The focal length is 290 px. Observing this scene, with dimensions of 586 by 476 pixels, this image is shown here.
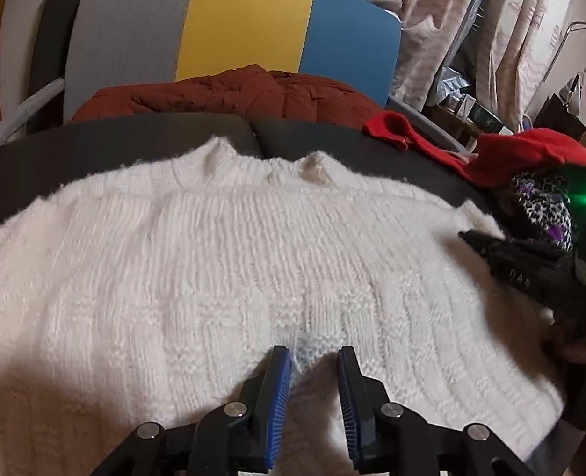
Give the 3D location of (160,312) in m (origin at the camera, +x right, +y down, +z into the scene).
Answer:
(-0.053, 0.028, 0.103)

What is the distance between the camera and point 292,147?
348 millimetres

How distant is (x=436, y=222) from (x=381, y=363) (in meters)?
0.147

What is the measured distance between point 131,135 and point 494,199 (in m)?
0.593

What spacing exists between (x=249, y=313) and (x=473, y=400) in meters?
0.126

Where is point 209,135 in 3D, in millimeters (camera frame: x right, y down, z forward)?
(-104, -129, 330)

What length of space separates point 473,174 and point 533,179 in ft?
0.414

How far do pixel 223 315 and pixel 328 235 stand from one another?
7.6cm

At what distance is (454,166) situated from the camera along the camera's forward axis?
46.2 cm

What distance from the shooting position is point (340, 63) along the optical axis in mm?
853

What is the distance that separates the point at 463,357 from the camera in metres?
0.130

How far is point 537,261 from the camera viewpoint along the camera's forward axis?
155 millimetres

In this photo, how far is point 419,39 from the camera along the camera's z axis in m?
0.893

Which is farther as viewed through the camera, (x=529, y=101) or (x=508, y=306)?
(x=529, y=101)

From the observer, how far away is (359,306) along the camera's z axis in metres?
0.129

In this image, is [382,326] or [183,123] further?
[183,123]

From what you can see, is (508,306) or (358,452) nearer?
(358,452)

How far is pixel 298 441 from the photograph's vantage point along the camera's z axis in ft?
0.285

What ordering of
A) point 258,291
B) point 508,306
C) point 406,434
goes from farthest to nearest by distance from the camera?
point 508,306 > point 258,291 > point 406,434

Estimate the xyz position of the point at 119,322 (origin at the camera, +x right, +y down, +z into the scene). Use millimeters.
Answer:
(-69, 31, 95)

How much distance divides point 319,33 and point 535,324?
975mm

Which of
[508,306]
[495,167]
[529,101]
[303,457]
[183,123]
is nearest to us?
[303,457]

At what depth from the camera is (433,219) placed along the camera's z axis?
0.721ft
